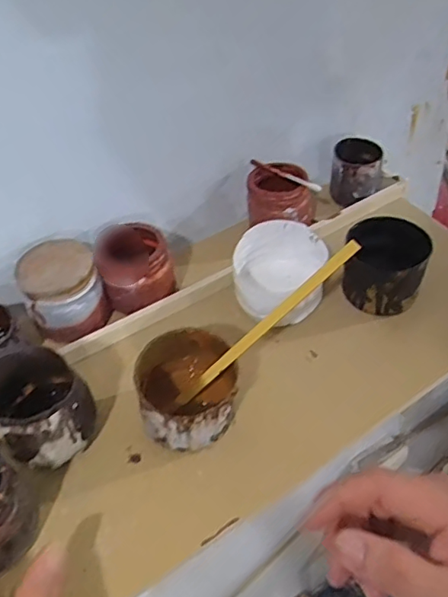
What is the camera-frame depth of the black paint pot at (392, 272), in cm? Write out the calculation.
Opposite edges: (387, 216), (387, 316)
True size across the view ≈ 8.1 cm
Apparent size = 316 − 216 = 100 px
Focal length ≈ 550 px
Distance = focal length × true size ÷ apparent size = 550 × 8.1 ÷ 100 = 44.5 cm
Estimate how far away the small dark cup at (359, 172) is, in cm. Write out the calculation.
Opposite edges: (346, 137), (346, 206)
True size across the view ≈ 6.6 cm
Apparent size = 206 − 137 = 69 px
Distance = focal length × true size ÷ apparent size = 550 × 6.6 ÷ 69 = 52.6 cm
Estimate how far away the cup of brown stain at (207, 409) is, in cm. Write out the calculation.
Opposite edges: (185, 327), (185, 451)
True size across the view ≈ 8.2 cm
Apparent size = 451 − 327 = 124 px
Distance = focal length × true size ÷ apparent size = 550 × 8.2 ÷ 124 = 36.4 cm
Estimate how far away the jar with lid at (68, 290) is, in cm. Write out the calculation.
Opposite edges: (46, 240), (78, 339)
True size across the view ≈ 8.0 cm
Apparent size = √((78 − 46)² + (339 − 240)²) = 104 px
Distance = focal length × true size ÷ apparent size = 550 × 8.0 ÷ 104 = 42.3 cm
